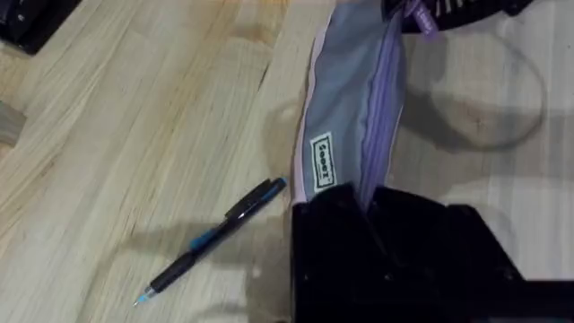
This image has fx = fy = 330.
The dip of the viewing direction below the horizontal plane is 72°.
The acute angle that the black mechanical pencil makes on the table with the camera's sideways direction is 42°.
